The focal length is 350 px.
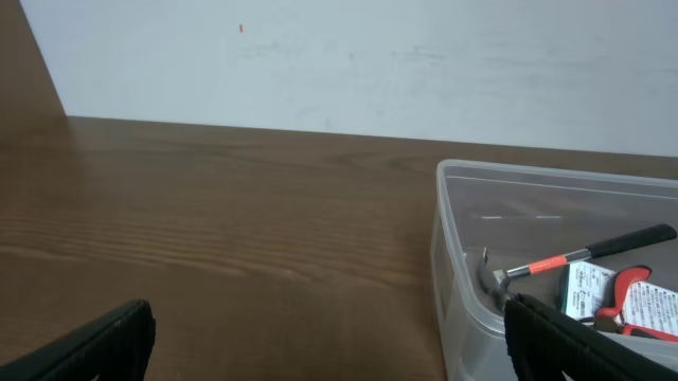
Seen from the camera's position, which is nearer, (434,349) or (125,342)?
(125,342)

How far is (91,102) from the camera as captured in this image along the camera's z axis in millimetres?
613

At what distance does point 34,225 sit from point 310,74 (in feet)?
1.32

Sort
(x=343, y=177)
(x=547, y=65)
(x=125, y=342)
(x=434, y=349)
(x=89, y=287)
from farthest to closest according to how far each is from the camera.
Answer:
(x=547, y=65), (x=343, y=177), (x=89, y=287), (x=434, y=349), (x=125, y=342)

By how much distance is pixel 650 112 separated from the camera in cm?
56.5

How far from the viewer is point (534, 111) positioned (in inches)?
22.30

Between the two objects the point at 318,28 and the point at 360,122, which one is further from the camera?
the point at 360,122

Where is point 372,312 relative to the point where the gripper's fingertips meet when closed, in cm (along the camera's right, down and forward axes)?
(2.7, 7.0, 19.8)

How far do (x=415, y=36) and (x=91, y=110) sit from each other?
58.4cm

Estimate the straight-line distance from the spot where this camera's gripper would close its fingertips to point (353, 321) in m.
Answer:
0.20

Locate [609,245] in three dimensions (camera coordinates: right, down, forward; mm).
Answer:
(246, 49, 312)

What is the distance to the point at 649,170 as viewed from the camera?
54.7 cm

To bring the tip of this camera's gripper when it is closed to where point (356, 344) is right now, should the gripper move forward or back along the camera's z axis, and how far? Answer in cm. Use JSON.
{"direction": "forward", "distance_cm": 17.2}

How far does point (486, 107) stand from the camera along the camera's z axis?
1.852ft

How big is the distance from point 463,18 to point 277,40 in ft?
0.91

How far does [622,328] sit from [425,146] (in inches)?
15.13

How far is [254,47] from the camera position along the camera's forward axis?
53.6cm

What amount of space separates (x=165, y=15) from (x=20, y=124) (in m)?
0.30

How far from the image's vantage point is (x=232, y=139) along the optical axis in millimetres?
577

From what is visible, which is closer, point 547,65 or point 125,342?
point 125,342

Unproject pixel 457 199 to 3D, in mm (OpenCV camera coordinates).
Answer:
(114, 8, 340)

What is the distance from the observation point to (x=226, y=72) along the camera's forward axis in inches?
22.17

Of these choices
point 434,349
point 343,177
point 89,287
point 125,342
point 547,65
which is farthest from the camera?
point 547,65

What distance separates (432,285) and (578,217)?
0.532 feet

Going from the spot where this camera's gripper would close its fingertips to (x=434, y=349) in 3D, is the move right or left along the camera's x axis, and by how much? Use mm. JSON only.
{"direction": "right", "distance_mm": 74}

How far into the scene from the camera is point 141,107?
0.61m

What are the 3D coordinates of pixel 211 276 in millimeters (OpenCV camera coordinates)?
(-121, 79, 319)
